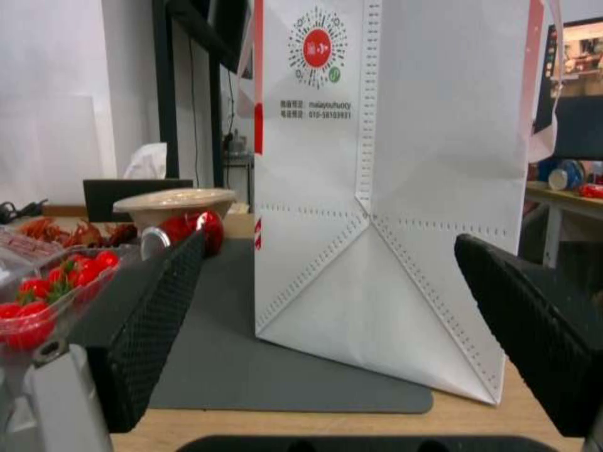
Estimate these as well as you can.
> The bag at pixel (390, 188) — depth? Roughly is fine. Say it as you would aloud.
Twenty-two centimetres
